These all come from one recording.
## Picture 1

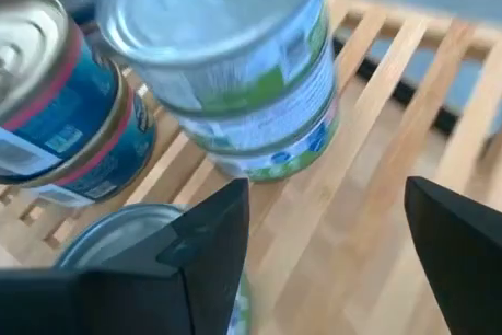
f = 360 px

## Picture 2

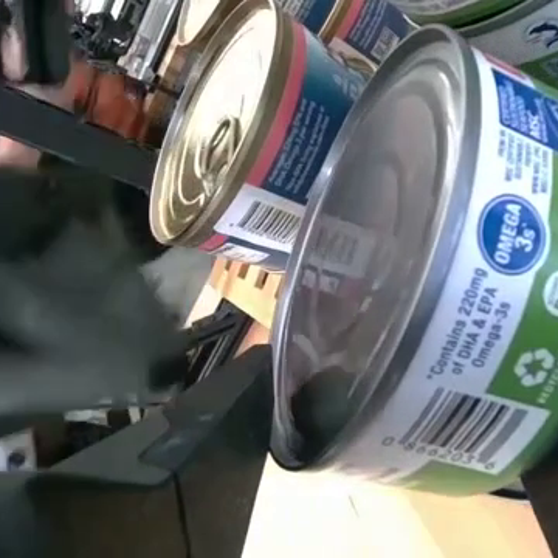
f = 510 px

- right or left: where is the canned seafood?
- Right
